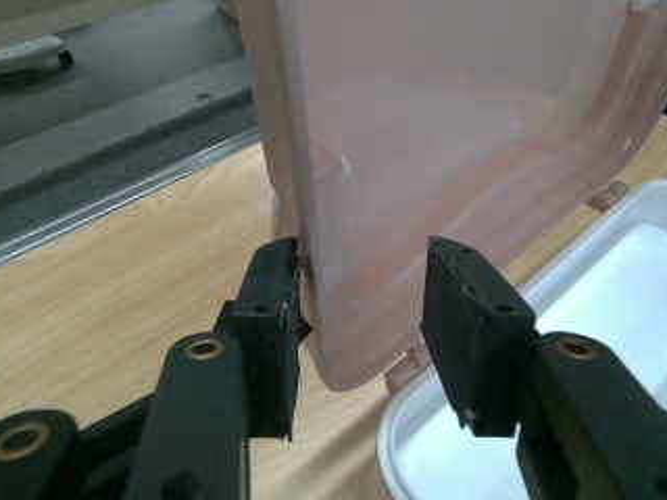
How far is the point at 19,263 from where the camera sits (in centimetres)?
34.7

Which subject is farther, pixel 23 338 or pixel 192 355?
pixel 23 338

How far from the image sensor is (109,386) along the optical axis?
0.289 metres

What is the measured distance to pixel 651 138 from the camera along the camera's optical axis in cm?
47.2

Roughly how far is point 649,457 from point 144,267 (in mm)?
351

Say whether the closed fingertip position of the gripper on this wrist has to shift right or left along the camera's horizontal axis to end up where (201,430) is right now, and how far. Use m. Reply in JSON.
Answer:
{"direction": "left", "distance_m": 0.021}

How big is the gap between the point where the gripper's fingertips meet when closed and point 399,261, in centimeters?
5.8

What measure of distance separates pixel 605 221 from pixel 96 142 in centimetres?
143.0

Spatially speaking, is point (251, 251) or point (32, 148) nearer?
point (251, 251)

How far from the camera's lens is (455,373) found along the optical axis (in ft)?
0.278

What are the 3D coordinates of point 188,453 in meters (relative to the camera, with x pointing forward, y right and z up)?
(0.051, -0.017, -0.023)

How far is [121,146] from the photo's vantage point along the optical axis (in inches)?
52.60

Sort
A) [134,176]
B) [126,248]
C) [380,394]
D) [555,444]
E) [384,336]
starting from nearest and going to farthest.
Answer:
[555,444]
[384,336]
[380,394]
[126,248]
[134,176]

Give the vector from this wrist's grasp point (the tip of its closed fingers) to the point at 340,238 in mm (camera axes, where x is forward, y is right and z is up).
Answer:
(32, -3, 11)

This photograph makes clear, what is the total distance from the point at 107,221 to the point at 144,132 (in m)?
1.122

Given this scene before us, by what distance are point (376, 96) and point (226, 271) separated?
23.5cm

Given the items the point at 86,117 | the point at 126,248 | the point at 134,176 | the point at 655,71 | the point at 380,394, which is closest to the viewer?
the point at 655,71

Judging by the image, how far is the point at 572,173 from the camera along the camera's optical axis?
0.213 metres

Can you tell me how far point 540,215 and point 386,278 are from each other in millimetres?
85

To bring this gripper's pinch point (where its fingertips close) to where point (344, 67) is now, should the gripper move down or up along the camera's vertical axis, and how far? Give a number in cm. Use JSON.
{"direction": "up", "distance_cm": 6.2}

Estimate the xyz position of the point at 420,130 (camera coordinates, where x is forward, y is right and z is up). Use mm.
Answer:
(167, 31, 44)

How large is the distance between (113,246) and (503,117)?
307mm

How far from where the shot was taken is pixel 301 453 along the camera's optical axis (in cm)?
26.8

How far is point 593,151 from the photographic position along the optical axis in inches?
8.72

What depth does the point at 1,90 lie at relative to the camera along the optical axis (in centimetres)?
148.4

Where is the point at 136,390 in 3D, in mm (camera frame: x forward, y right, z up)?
(288, -128, -91)
